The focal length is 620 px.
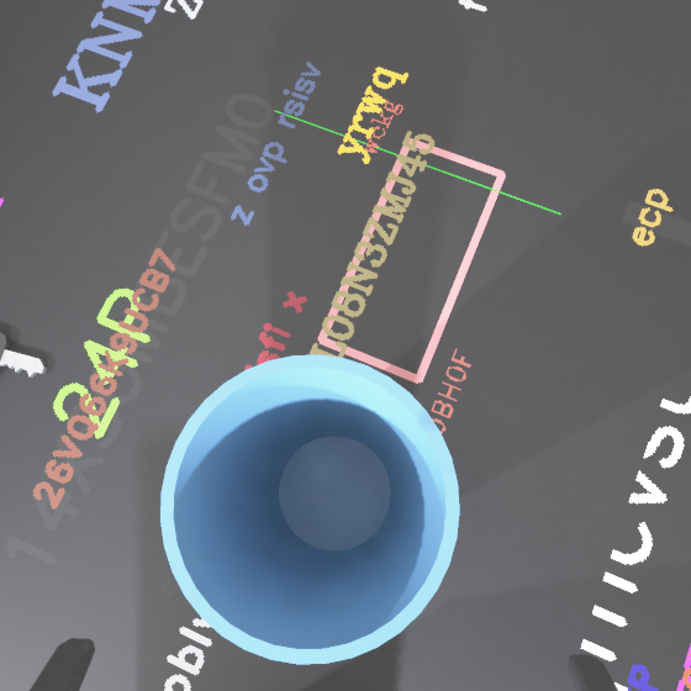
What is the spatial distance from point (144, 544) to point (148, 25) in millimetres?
223

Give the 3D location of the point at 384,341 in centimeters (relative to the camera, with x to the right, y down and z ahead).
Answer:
(1.5, -0.2, 24.4)

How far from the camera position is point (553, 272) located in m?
0.246

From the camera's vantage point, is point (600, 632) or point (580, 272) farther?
point (580, 272)

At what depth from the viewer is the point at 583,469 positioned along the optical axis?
0.230 m

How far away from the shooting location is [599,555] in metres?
0.223

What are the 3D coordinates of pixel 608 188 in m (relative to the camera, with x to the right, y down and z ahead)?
(0.107, -0.064, 0.252)

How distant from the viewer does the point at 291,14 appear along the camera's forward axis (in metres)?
0.276

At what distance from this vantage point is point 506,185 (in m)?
0.255

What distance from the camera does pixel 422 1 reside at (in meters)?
0.274

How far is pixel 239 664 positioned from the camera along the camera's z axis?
0.222 meters

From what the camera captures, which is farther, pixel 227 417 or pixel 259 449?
pixel 259 449

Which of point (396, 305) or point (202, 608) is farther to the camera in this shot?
point (396, 305)

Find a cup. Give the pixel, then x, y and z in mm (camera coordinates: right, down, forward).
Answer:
(310, 508), at (-13, 60, 228)

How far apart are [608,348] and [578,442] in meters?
0.038

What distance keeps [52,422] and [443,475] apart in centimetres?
17.1

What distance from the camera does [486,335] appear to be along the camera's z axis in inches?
9.53

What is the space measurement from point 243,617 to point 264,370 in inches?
2.21
